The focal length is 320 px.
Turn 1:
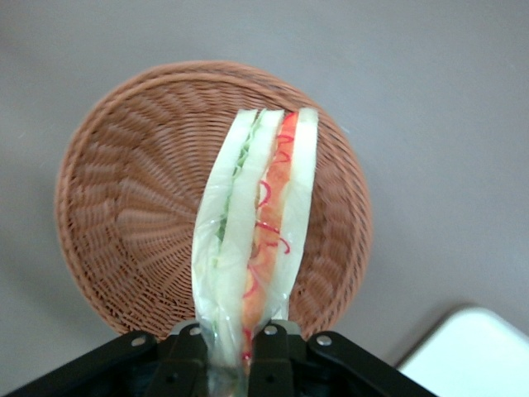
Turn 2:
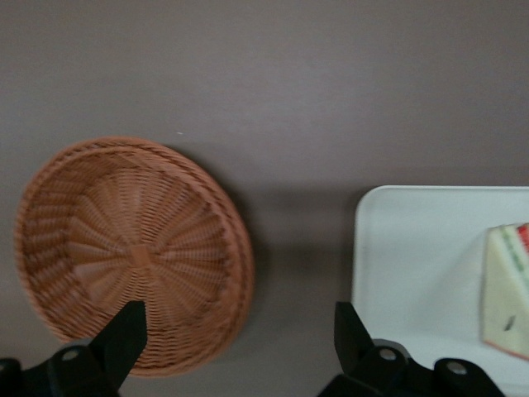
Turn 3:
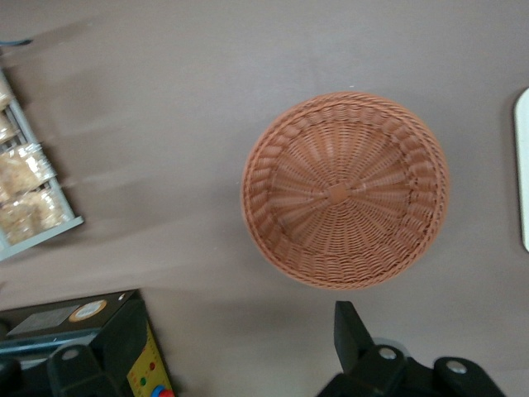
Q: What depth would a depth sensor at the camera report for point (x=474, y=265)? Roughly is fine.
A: 0.52 m
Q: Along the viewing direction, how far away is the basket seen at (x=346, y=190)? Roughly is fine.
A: 0.50 m
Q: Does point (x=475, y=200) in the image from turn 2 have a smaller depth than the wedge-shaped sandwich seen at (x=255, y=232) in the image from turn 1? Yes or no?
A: no
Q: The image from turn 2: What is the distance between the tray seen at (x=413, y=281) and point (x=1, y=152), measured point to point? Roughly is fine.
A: 0.55 m
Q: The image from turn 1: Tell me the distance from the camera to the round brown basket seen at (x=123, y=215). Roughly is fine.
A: 0.34 m
